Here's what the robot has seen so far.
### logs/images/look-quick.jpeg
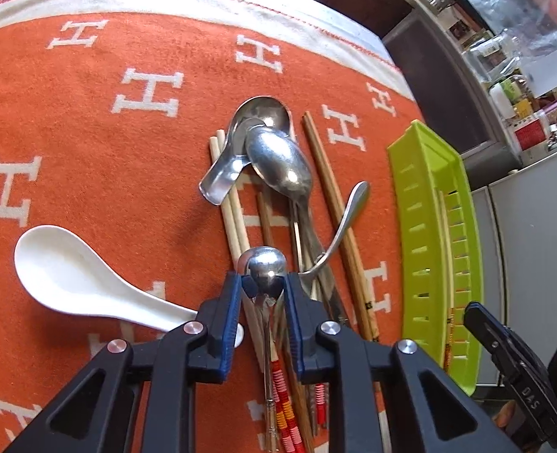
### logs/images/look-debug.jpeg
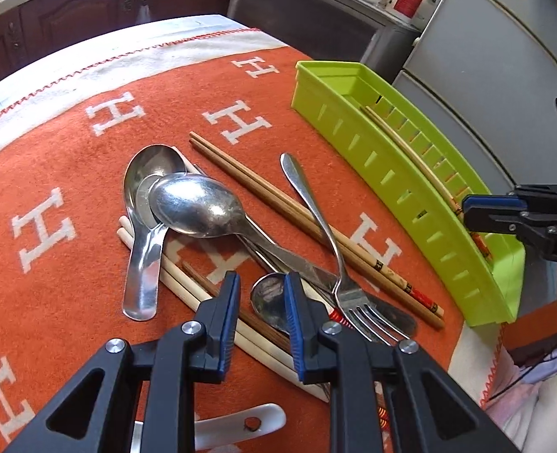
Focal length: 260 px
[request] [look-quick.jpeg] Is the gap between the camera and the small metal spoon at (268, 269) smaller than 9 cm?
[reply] Nope.
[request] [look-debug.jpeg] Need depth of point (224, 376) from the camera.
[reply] 7.1 cm.
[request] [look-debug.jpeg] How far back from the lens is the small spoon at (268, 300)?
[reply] I'd estimate 13.3 cm.
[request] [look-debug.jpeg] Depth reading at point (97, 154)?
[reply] Close to 14.6 cm.
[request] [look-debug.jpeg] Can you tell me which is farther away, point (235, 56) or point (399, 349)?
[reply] Point (235, 56).
